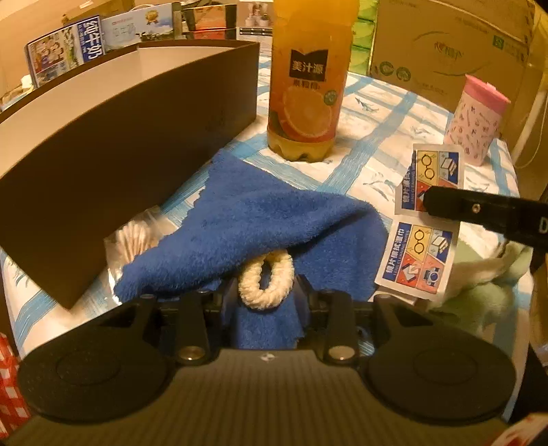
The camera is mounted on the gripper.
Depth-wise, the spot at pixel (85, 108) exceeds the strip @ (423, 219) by 16cm.
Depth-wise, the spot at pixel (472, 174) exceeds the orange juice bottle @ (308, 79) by 8cm.
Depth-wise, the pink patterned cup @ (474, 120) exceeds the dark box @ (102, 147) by 14cm.
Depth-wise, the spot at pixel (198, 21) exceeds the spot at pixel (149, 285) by 51cm.
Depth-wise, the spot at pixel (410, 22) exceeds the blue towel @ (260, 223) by 23cm.
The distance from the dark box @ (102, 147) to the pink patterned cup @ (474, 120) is 48cm.
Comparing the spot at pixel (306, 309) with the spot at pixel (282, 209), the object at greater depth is the spot at pixel (282, 209).
